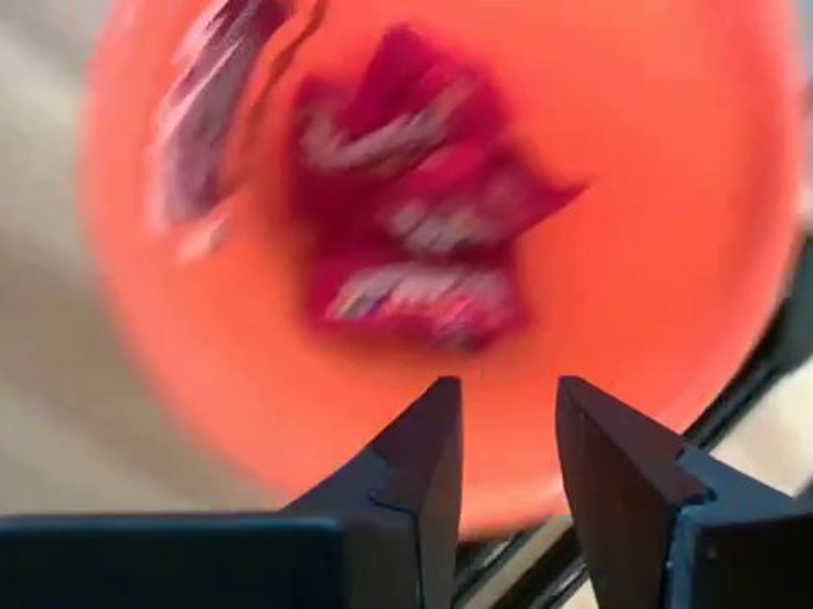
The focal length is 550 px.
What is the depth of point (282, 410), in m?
0.132
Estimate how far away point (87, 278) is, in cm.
22.4
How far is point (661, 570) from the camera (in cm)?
6.2
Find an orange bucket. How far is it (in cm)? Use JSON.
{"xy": [651, 85], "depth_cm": 17.0}
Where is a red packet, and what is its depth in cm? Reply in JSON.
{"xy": [383, 295], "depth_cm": 18.0}
